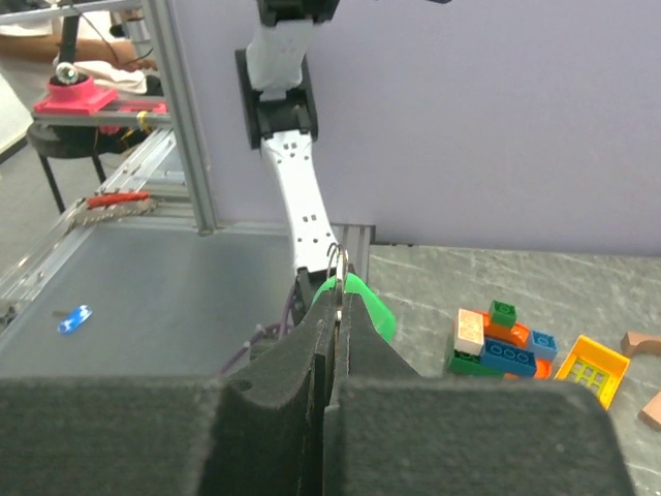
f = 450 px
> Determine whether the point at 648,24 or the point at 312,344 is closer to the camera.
The point at 312,344.
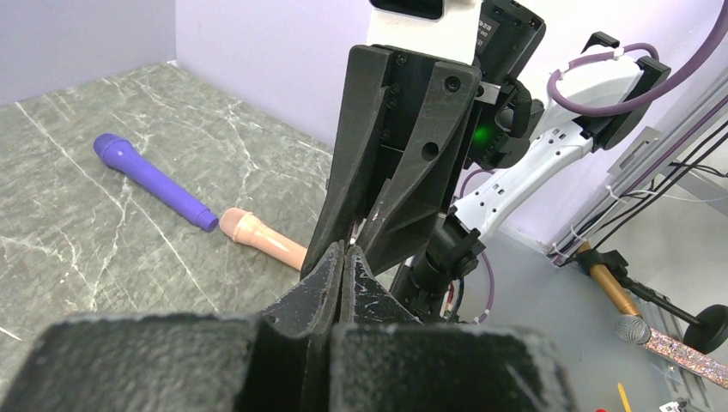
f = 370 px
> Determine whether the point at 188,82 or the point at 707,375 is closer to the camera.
The point at 707,375.
